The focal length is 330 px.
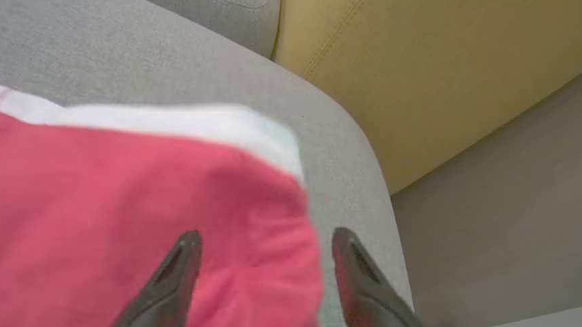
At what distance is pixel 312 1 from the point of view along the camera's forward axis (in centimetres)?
44.1

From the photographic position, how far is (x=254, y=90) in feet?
0.974

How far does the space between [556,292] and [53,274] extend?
2.008 feet

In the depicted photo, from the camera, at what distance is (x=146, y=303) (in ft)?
0.239

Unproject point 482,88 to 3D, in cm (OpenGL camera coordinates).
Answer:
(22.7, 8.7, -42.9)

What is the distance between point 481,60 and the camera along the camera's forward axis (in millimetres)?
401

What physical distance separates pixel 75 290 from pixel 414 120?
0.437m

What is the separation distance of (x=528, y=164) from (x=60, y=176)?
0.523 meters

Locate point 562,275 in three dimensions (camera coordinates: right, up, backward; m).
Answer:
(0.348, -0.144, -0.430)

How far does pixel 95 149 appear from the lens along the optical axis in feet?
0.559

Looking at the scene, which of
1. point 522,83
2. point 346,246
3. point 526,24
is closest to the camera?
point 346,246

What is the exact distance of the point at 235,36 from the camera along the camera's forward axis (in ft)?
1.448

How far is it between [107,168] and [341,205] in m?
0.176

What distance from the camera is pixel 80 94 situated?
188 millimetres

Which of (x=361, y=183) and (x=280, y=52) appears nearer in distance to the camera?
(x=361, y=183)

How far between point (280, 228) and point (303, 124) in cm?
13.0

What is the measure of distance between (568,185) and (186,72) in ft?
1.468

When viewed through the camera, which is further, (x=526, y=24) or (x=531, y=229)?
(x=531, y=229)

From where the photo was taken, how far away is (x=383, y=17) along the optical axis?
1.236 feet

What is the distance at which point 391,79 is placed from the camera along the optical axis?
1.379 ft

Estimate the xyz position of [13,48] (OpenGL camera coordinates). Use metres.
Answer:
(-0.156, 0.066, -0.182)

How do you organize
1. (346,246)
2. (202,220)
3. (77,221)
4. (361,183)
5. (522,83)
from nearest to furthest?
(346,246), (77,221), (202,220), (361,183), (522,83)

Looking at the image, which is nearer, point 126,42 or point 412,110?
point 126,42
